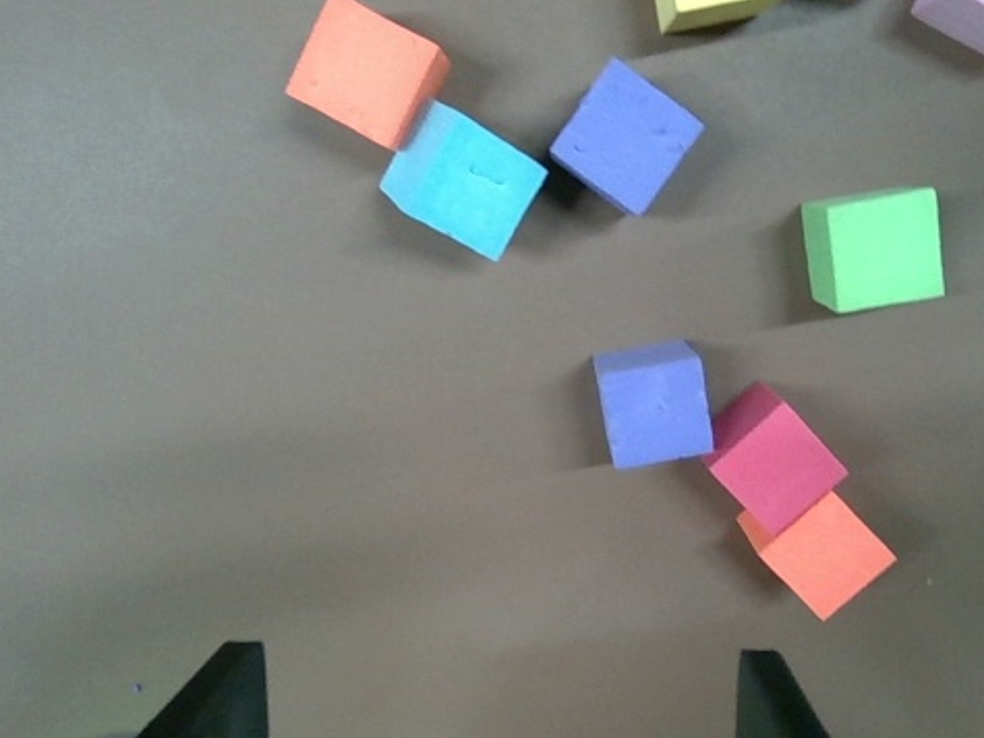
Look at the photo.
(1) In the camera image, which one lacks the other on its left side: the orange block at x=365, y=71 or the purple cube at x=626, y=137?
A: the purple cube
B: the orange block
Solution: B
(2) If someone pokes the left side of the orange block at x=365, y=71 from the camera's perspective, does it slide closer or farther with respect to the purple cube at x=626, y=137?
A: closer
B: farther
Solution: A
